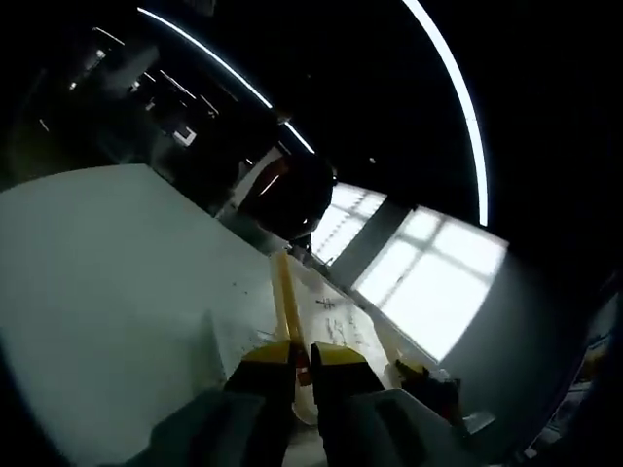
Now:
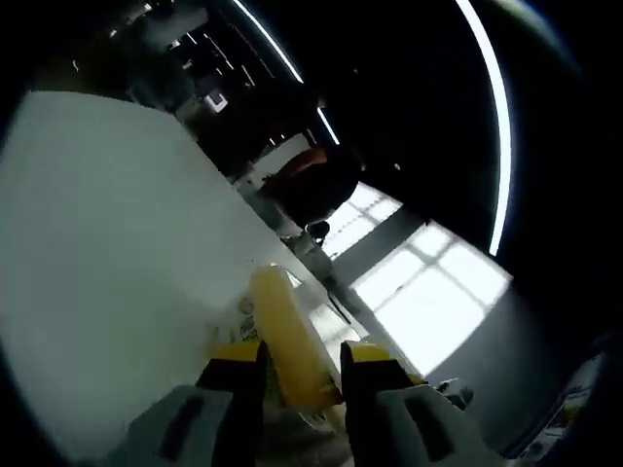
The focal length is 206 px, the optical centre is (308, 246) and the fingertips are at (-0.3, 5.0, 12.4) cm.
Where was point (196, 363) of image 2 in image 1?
[187, 382]
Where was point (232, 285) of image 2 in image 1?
[216, 308]
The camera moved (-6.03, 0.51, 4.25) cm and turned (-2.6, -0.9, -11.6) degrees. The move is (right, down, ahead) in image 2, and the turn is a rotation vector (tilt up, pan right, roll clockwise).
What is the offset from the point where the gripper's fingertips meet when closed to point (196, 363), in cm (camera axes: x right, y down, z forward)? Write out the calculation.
Match in image 1: (187, 382)
Lens distortion: too large to triangulate
Depth ≈ 13.0 cm
Right of the camera ≈ -9.2 cm
Down from the camera ≈ 9.6 cm
From the fingertips = (right, down, depth) − fingertips = (-9.2, 9.6, 13.0) − (-0.3, 5.0, 12.4) = (-8.9, 4.6, 0.6) cm
Is that point where the fingertips would close? no
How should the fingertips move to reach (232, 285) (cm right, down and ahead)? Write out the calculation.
Match in image 1: (216, 308)
Lens distortion: too large to triangulate
Depth ≈ 28.8 cm
Right of the camera ≈ -11.3 cm
Down from the camera ≈ 5.9 cm
From the fingertips = (right, down, depth) − fingertips = (-11.3, 5.9, 28.8) − (-0.3, 5.0, 12.4) = (-11.0, 0.9, 16.4) cm
Is that point where the fingertips would close? no
